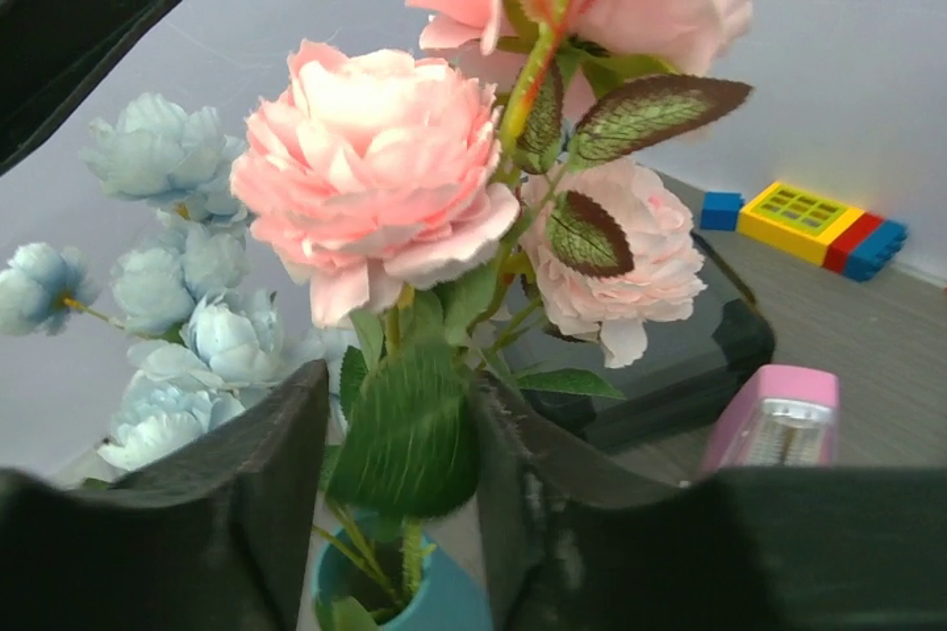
Q1. Hey, the place where the pink metronome at <777, 421> is: how would the vase at <447, 605> have to move to get there, in the camera's left/right, up/down and forward/back?
Options: left 191 millimeters, then up 108 millimeters, then back 5 millimeters | left 191 millimeters, then down 108 millimeters, then back 5 millimeters | right 191 millimeters, then up 108 millimeters, then back 5 millimeters | right 191 millimeters, then down 108 millimeters, then back 5 millimeters
A1. right 191 millimeters, then up 108 millimeters, then back 5 millimeters

Q2. Compared with the pink metronome, which side is the tall pink bloom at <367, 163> on in the image, left or right?
Options: left | right
A2. left

Q3. Looking at the pink metronome, would the tall pink bloom have to come closer to the camera or go farther from it to end up there?
Options: closer | farther
A3. farther

